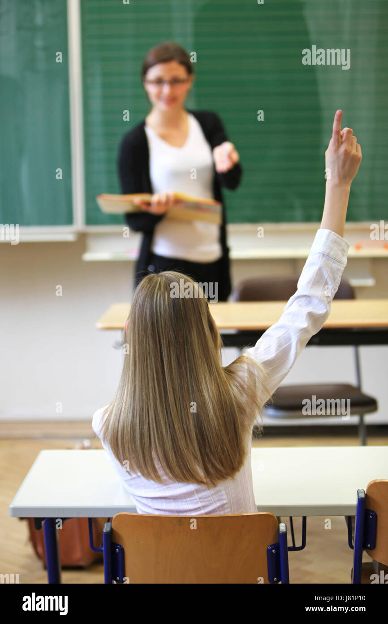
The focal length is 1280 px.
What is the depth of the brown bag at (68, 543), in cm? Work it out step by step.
Opposite edges: (29, 539), (102, 539)
Actual span ≈ 25.8 cm
Apparent span = 102 - 29 = 73 px
Distance = focal length * actual span / apparent span = 1280 * 25.8 / 73 = 452.4 cm
